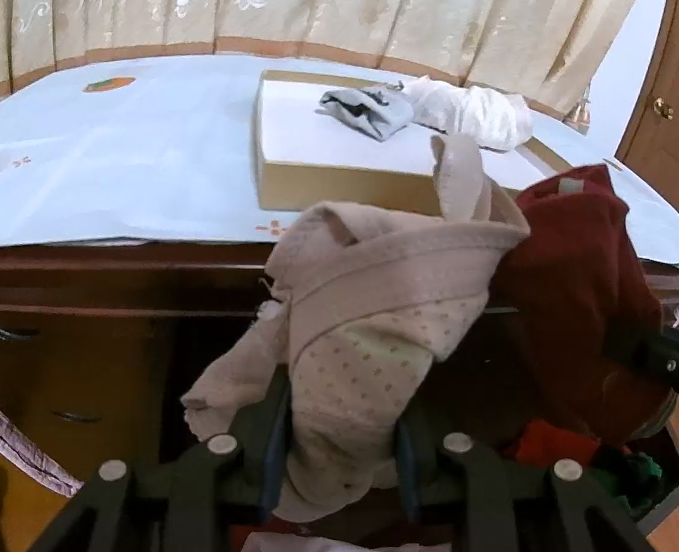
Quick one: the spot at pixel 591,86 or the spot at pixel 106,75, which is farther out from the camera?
Of the two, the spot at pixel 106,75 and the spot at pixel 591,86, the farther is the spot at pixel 591,86.
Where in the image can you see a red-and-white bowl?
I can't spot any red-and-white bowl.
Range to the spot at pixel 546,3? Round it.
Seen from the camera, the spot at pixel 546,3 lies at a depth of 20 inches.
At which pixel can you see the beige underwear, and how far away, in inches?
352,352, 4 inches
